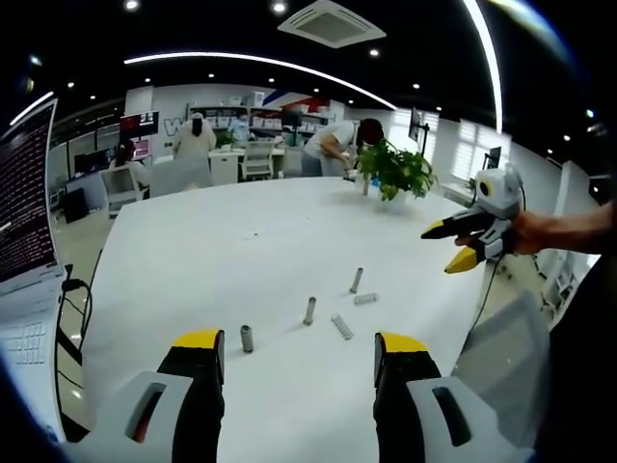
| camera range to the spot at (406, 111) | 469.0 cm |
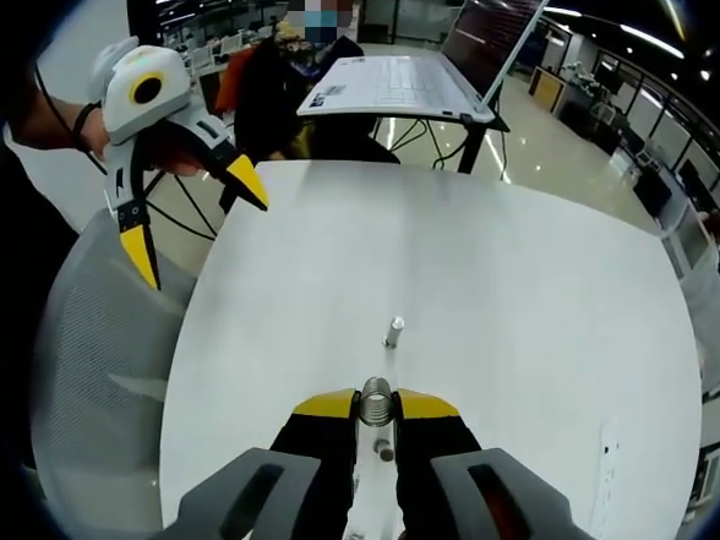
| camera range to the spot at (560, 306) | 28.8 cm |
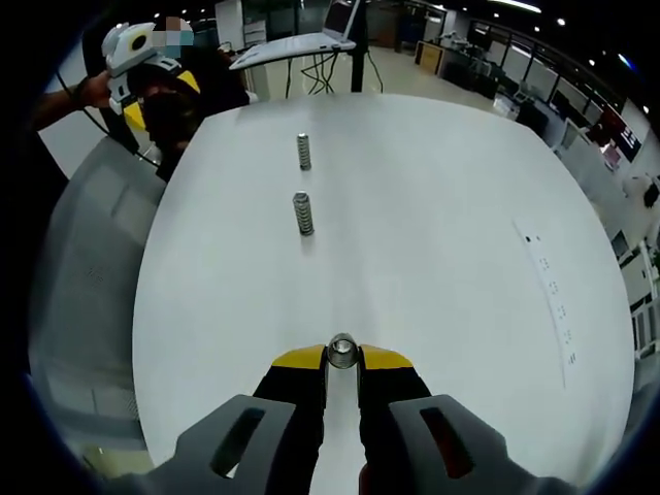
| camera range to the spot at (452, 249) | 24.0 cm |
